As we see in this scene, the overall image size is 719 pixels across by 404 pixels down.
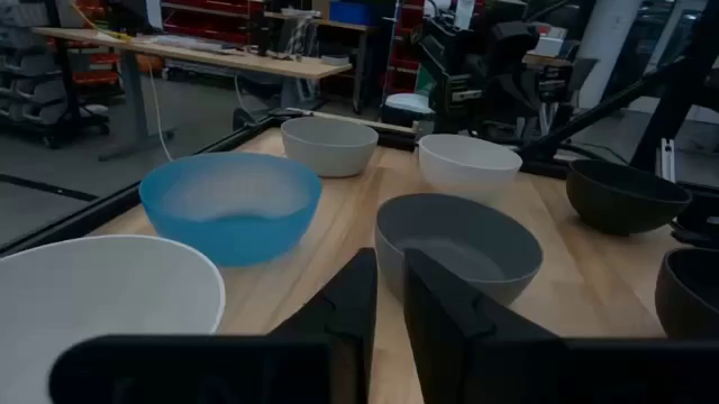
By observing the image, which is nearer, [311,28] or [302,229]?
[302,229]

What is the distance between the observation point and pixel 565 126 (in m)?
0.67

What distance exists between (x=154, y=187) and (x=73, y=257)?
126 mm

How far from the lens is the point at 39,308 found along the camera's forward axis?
0.752 ft

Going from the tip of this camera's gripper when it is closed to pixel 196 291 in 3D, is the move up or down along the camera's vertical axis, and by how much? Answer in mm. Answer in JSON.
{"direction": "down", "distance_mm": 36}

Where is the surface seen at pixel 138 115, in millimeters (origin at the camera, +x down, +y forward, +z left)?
(-696, 2773, 1718)

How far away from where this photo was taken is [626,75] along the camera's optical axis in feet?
14.92

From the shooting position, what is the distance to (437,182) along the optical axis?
516 millimetres

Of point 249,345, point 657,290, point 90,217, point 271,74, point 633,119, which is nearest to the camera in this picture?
point 249,345

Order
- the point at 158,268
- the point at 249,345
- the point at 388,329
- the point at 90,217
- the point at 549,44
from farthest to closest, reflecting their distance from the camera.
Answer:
the point at 549,44
the point at 90,217
the point at 388,329
the point at 158,268
the point at 249,345

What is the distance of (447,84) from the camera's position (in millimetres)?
535

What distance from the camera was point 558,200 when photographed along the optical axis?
23.14 inches

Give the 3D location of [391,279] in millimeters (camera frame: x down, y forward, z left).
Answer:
(67, 327, -26)

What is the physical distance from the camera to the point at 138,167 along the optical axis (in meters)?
2.54

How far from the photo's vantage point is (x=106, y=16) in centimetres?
257.9

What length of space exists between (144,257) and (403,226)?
25.3cm

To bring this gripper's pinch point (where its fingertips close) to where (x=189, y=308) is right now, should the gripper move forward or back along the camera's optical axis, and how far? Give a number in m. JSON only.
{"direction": "forward", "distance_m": 0.127}

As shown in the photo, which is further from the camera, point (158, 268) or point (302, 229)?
point (302, 229)

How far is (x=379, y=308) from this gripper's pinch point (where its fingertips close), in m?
0.21

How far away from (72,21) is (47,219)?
1.52 meters

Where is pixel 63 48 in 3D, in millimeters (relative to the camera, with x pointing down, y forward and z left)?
(-1126, 2582, 2144)

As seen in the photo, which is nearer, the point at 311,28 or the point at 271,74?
the point at 271,74

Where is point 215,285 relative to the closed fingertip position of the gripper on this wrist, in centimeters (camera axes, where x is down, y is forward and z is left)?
(2.9, 10.9, 9.9)

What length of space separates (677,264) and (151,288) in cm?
44.5

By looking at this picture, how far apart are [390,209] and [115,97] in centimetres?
432.0

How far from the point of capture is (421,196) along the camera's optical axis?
16.27 inches

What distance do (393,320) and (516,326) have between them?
0.821 feet
